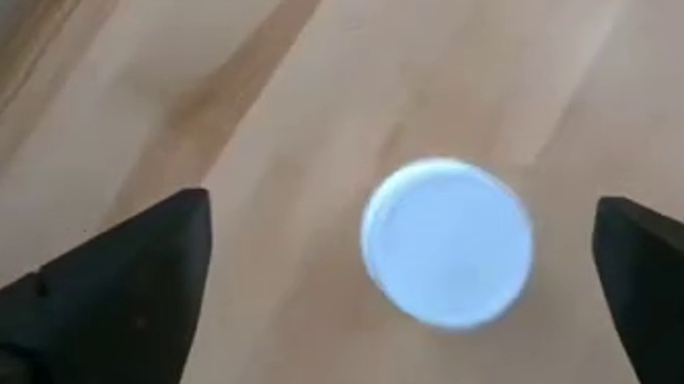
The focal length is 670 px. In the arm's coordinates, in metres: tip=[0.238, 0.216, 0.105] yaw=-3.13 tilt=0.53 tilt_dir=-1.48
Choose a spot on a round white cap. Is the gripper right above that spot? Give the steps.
Round white cap: at (446, 222)
Where the gripper would land: (409, 232)
Error right in the picture: about 0.008 m
Error up in the picture: about 0.002 m
Picture right, in the arm's axes = (cos(yaw), sin(yaw)) = (cos(-3.13), sin(-3.13)) = (-1.000, -0.012)
Picture up, in the arm's axes = (-sin(yaw), cos(yaw)) = (0.012, -1.000)
Move = error right * picture right + error up * picture up = 0.008 * (-1.000, -0.012) + 0.002 * (0.012, -1.000) = (-0.008, -0.002) m
Goal = tip + move = (0.238, 0.216) + (-0.008, -0.002) = (0.230, 0.214) m
Length of the move = sqrt((-0.008)^2 + (-0.002)^2) = 0.008 m
Lined up (within 0.02 m)? 0.008 < 0.02, so yes
